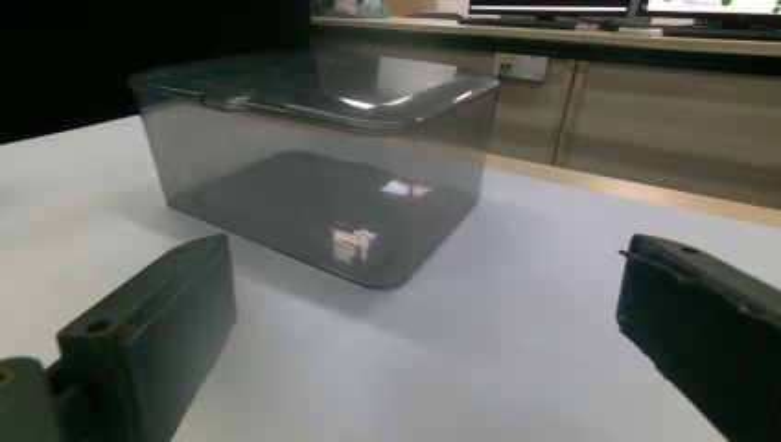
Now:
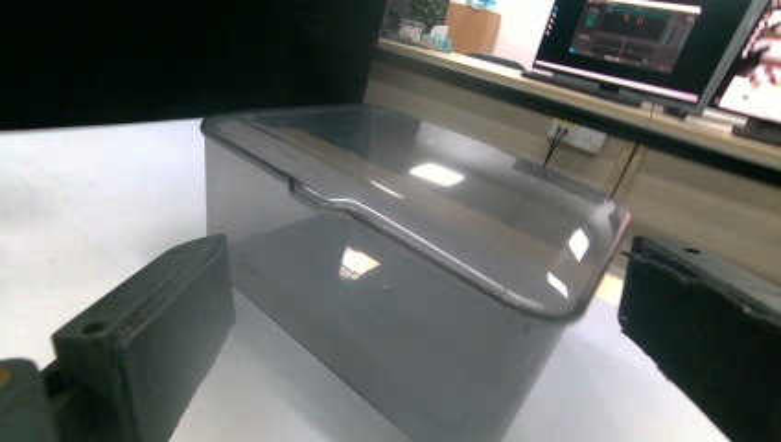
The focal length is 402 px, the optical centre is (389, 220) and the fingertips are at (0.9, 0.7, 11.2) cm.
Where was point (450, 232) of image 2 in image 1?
[325, 100]
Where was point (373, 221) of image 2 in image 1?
[264, 107]
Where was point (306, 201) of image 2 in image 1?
[217, 110]
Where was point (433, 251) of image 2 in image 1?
[305, 112]
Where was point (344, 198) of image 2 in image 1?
[242, 96]
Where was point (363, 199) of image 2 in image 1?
[259, 95]
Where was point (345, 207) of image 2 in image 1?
[243, 104]
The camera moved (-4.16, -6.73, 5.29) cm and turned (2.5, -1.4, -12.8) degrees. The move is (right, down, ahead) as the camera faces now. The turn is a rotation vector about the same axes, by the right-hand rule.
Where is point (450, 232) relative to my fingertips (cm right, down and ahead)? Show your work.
Match in image 1: (325, 100)
Lens distortion: small
Without the rotation = (325, 100) rotated by (-2.5, 1.4, 12.8) degrees = (361, 109)
Shift in y = 109 - 232 = -123 px
Pixels from centre = 109 - 220 = -111 px
Depth = (focal length * move down - pixels from centre * move ahead) / shift = (402 * (-6.73) - (-111) * 5.29) / (-123) = (-2705.46 - (-587.19)) / (-123) = -2118.27 / (-123) = 17.2 cm
Right of the camera = (x - centre x) * depth / focal length = (450 - 389) * 17.2 / 402 = 2.6 cm
Down from the camera = (y - centre y) * depth / focal length = (232 - 220) * 17.2 / 402 = 0.5 cm
From the fingertips = (right, down, depth) - fingertips = (2.6, 0.5, 17.2) - (0.9, 0.7, 11.2) = (1.7, -0.2, 6.0) cm
Between the fingers? no
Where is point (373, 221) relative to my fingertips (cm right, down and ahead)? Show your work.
Match in image 1: (264, 107)
Lens distortion: small
Without the rotation = (264, 107) rotated by (-2.5, 1.4, 12.8) degrees = (302, 103)
Shift in y = 103 - 221 = -118 px
Pixels from centre = 103 - 220 = -117 px
Depth = (focal length * move down - pixels from centre * move ahead) / shift = (402 * (-6.73) - (-117) * 5.29) / (-118) = (-2705.46 - (-618.93)) / (-118) = -2086.53 / (-118) = 17.7 cm
Right of the camera = (x - centre x) * depth / focal length = (373 - 389) * 17.7 / 402 = -0.7 cm
Down from the camera = (y - centre y) * depth / focal length = (221 - 220) * 17.7 / 402 = 0.0 cm
From the fingertips = (right, down, depth) - fingertips = (-0.7, 0.0, 17.7) - (0.9, 0.7, 11.2) = (-1.6, -0.7, 6.5) cm
Between the fingers? no
